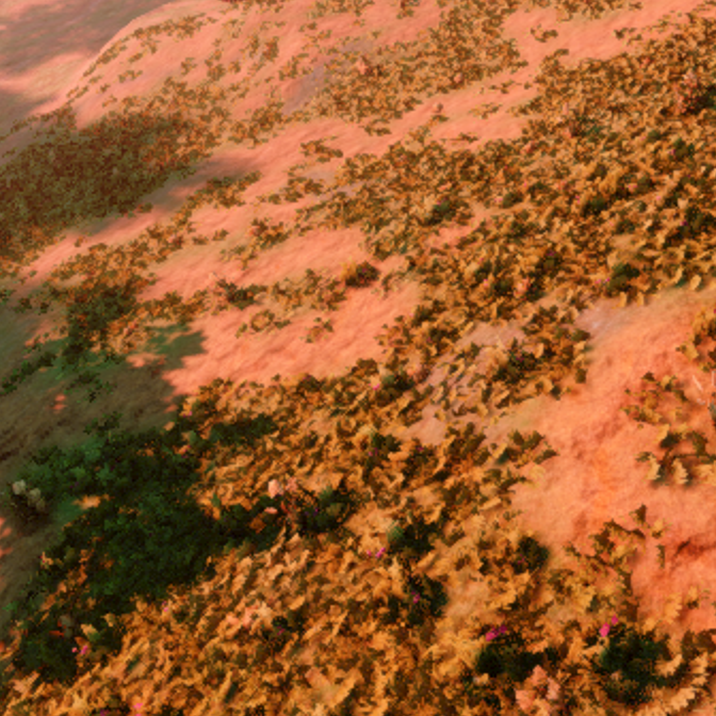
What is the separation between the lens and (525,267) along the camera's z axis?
449 inches

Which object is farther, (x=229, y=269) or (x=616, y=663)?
(x=229, y=269)

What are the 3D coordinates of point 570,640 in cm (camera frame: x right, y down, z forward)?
(190, 250, 591)

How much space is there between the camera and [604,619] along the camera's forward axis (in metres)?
5.91

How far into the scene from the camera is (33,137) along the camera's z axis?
31.9 meters

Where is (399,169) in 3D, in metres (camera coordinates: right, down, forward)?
(1.22, -5.17, 18.51)

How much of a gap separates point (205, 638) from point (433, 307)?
6561 mm

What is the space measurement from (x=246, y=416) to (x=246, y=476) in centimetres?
187

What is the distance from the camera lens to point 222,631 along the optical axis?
7973mm

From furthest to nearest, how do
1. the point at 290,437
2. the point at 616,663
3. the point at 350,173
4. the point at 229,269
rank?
1. the point at 350,173
2. the point at 229,269
3. the point at 290,437
4. the point at 616,663

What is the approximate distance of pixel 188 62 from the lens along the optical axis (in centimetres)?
3041

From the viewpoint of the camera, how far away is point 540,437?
7.97 metres

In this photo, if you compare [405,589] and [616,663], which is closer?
[616,663]

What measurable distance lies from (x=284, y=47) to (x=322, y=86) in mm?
3626

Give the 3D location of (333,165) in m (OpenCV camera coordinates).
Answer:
(-0.63, -5.88, 20.83)

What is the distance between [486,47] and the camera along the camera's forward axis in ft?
77.4

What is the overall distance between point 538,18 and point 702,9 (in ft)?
20.7

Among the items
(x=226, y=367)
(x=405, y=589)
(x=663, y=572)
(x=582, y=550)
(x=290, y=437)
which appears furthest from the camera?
(x=226, y=367)

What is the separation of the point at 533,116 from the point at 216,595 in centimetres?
1491

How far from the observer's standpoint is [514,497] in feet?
24.8

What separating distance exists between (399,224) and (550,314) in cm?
602

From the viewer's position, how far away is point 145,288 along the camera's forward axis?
59.5 ft

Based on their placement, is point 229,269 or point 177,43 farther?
point 177,43
